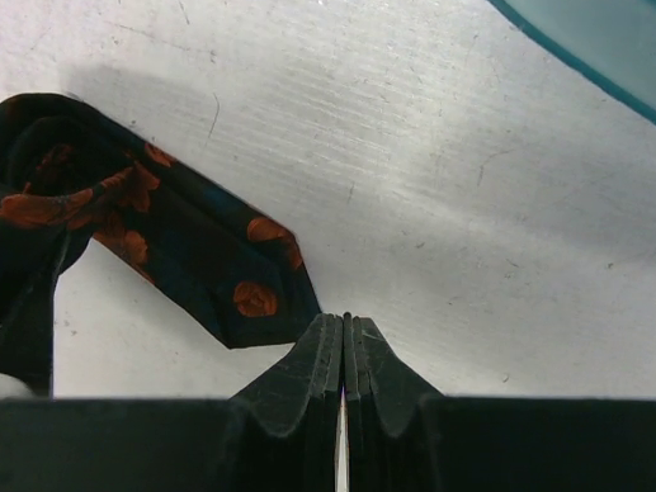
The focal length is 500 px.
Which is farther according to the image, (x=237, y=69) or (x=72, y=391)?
(x=72, y=391)

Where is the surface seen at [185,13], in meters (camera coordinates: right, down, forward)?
(-0.057, -0.094, 0.201)

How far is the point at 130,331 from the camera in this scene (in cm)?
30.6

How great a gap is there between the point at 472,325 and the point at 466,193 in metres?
0.060

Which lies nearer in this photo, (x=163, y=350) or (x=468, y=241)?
(x=468, y=241)

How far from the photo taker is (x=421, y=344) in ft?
0.744

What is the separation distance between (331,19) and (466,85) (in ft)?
0.179

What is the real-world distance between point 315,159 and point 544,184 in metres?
0.090

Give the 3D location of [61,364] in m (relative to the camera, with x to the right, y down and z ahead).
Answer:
(-0.185, 0.083, 0.353)

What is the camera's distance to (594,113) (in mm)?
160

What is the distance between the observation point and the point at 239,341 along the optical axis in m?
0.257

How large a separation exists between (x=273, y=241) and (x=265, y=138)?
46mm

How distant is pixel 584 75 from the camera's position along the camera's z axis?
0.156 metres

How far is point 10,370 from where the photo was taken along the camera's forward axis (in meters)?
0.149

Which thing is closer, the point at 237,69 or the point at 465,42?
the point at 465,42

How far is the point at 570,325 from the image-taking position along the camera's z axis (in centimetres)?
19.5

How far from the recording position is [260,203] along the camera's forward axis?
0.228 meters
